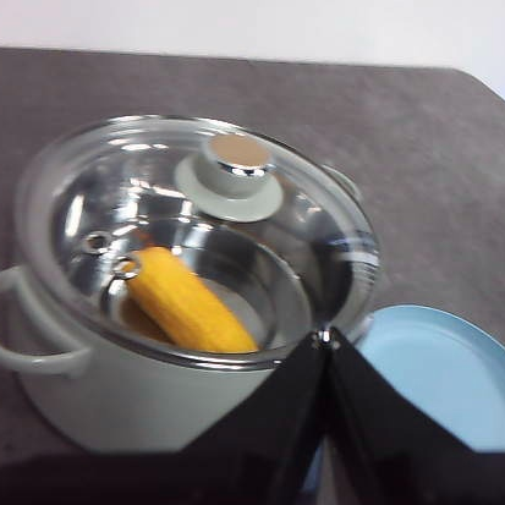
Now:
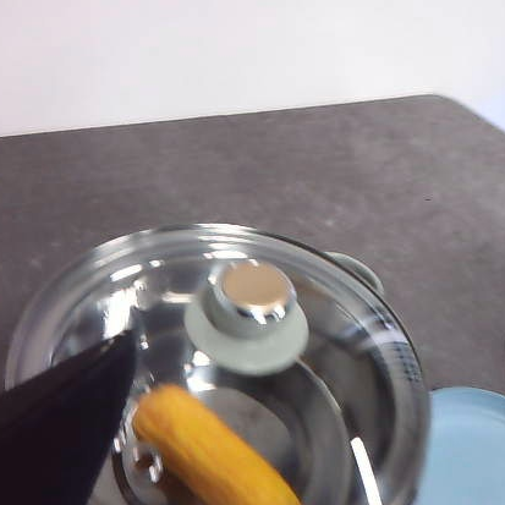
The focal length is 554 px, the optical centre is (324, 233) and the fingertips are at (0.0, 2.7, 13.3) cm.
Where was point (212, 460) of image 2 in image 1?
[185, 303]
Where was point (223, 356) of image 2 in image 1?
[204, 204]
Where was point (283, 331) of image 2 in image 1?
[259, 194]
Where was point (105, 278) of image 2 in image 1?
[115, 148]
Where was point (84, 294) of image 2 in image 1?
[95, 156]
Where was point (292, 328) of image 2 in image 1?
[268, 193]
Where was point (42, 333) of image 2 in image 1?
[54, 176]
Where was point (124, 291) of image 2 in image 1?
[130, 166]
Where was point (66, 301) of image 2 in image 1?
[77, 159]
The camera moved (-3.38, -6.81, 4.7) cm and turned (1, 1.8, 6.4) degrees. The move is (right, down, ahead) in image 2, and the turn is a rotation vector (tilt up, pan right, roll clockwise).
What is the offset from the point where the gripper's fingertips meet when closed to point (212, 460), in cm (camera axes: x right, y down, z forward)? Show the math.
In image 1: (185, 303)
Lens distortion: small
With the camera's turn undone = (185, 303) rotated by (-1, -1.8, -6.4) degrees = (175, 330)
Parallax in y = 330 − 460 = -130 px
Pixels from centre = 330 − 233 = 97 px
Depth = (focal length × move down − pixels from centre × move ahead) / parallax = (554 × (-6.81) − 97 × 4.7) / (-130) = (-3772.74 − 455.9) / (-130) = -4228.64 / (-130) = 32.5 cm
Right of the camera = (x − centre x) × depth / focal length = (212 − 324) × 32.5 / 554 = -6.6 cm
Down from the camera = (y − centre y) × depth / focal length = (460 − 233) × 32.5 / 554 = 13.3 cm
From the fingertips = (right, down, depth) − fingertips = (-6.6, 13.3, 32.5) − (0.0, 2.7, 13.3) = (-6.6, 10.6, 19.2) cm
Between the fingers? no
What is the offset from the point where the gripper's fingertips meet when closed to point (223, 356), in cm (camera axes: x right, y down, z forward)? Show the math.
In image 1: (204, 204)
Lens distortion: small
With the camera's turn undone = (204, 204) rotated by (-1, -1.8, -6.4) degrees = (184, 228)
Parallax in y = 228 − 356 = -128 px
Pixels from centre = 228 − 233 = -5 px
Depth = (focal length × move down − pixels from centre × move ahead) / parallax = (554 × (-6.81) − (-5) × 4.7) / (-128) = (-3772.74 − (-23.5)) / (-128) = -3749.24 / (-128) = 29.3 cm
Right of the camera = (x − centre x) × depth / focal length = (223 − 324) × 29.3 / 554 = -5.3 cm
Down from the camera = (y − centre y) × depth / focal length = (356 − 233) × 29.3 / 554 = 6.5 cm
From the fingertips = (right, down, depth) − fingertips = (-5.3, 6.5, 29.3) − (0.0, 2.7, 13.3) = (-5.3, 3.8, 16.0) cm
Between the fingers? no
